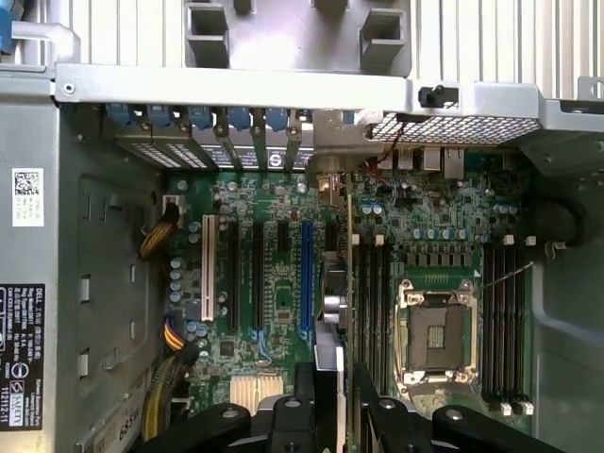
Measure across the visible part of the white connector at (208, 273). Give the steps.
Actual size ≈ 8.5 cm
Opposite edges: (207, 320), (210, 215)
Size in pixels = √((210 − 207)² + (320 − 215)²) = 105 px
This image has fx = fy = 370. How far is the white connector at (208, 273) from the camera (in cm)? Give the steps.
Depth = focal length × actual size ÷ size in pixels = 370 × 8.5 ÷ 105 = 30.0 cm
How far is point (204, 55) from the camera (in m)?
0.315
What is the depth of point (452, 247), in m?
0.328
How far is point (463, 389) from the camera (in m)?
0.325
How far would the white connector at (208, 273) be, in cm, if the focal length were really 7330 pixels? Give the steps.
Depth = focal length × actual size ÷ size in pixels = 7330 × 8.5 ÷ 105 = 593.4 cm
